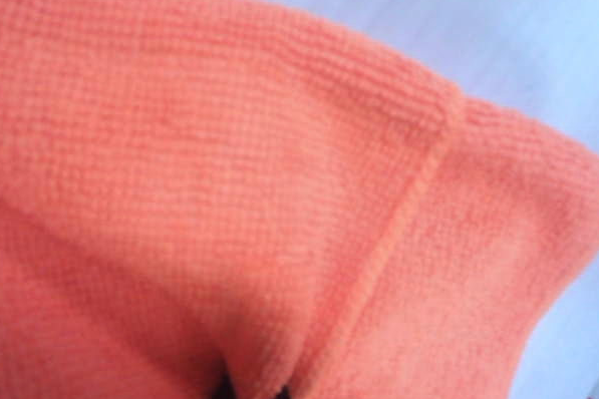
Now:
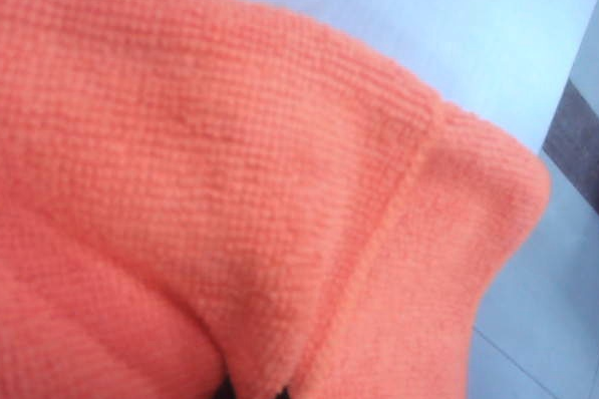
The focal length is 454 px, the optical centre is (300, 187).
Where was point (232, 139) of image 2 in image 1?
moved
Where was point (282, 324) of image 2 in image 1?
moved
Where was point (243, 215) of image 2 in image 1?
moved
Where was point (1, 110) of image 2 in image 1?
moved
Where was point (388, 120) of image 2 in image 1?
moved
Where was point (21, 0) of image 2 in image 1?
moved
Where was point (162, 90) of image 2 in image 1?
moved
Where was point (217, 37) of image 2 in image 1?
moved
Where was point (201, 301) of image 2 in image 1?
moved
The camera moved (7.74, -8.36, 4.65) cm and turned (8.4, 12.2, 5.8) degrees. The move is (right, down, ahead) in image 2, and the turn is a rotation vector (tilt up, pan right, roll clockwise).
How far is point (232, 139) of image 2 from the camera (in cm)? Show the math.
Same point in image 1: it moved, so can't triangulate
Estimated depth ≈ 8.7 cm
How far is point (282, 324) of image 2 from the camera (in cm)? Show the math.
Same point in image 1: it moved, so can't triangulate
Estimated depth ≈ 9.1 cm
